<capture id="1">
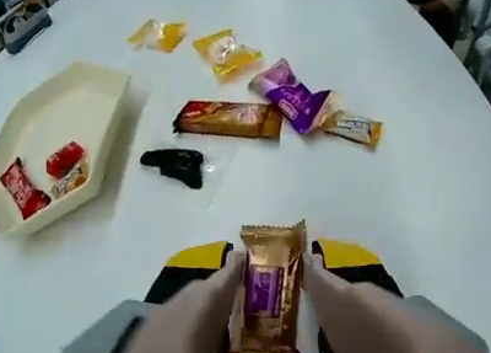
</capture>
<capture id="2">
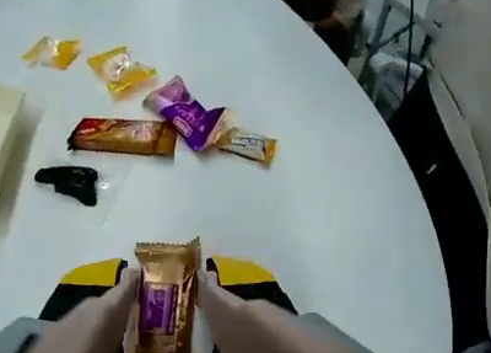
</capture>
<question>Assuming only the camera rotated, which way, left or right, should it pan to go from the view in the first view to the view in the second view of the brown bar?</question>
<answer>Right.</answer>
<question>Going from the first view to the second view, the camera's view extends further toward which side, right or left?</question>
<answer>Right.</answer>
